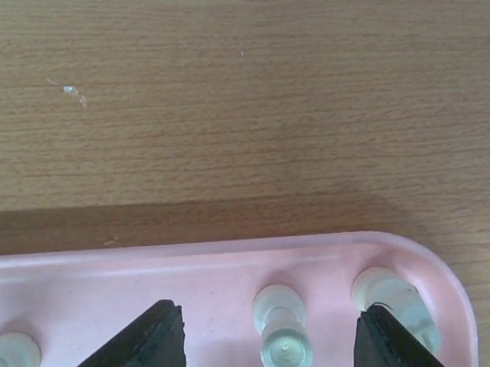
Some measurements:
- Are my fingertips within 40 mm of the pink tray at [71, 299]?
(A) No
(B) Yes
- (A)
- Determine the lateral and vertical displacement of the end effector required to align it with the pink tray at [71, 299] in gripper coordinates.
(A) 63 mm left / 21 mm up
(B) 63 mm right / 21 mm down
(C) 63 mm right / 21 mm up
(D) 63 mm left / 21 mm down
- (D)
